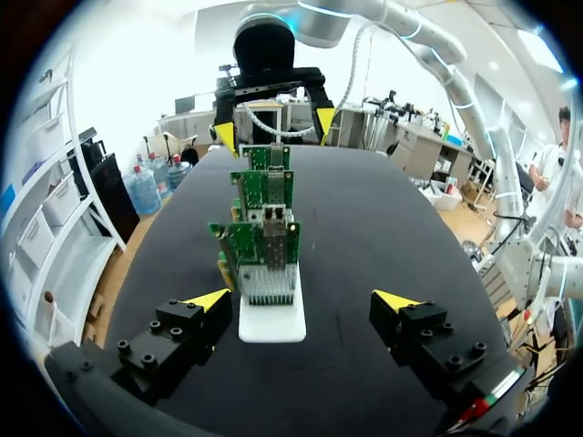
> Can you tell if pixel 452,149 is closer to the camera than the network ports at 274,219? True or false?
False.
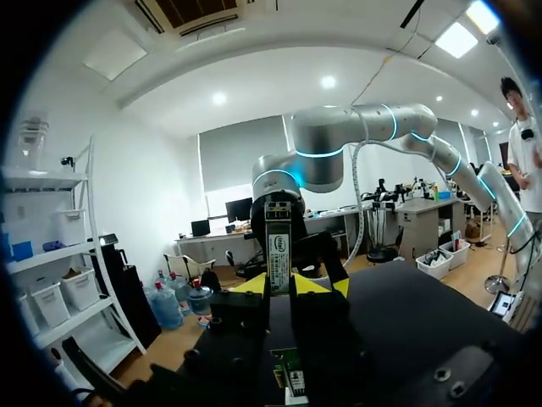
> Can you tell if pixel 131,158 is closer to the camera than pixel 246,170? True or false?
True.
